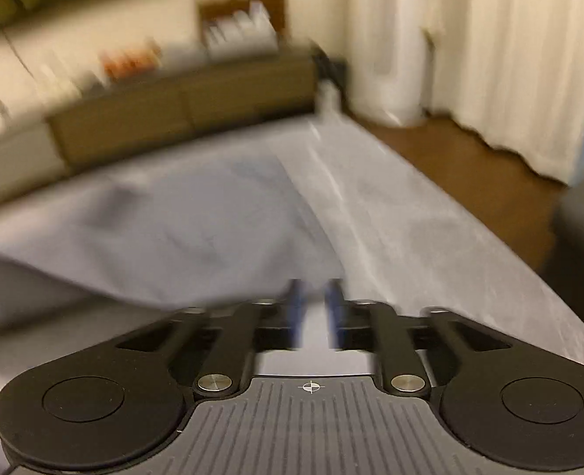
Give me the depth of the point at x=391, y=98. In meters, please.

1.442 m

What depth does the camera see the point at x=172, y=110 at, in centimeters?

117.8 cm

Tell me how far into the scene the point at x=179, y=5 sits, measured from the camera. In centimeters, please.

121.5 cm

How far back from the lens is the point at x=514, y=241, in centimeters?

88.3 cm

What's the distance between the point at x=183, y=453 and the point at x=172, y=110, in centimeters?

133.8 cm

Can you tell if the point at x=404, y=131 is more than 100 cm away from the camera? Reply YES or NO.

YES

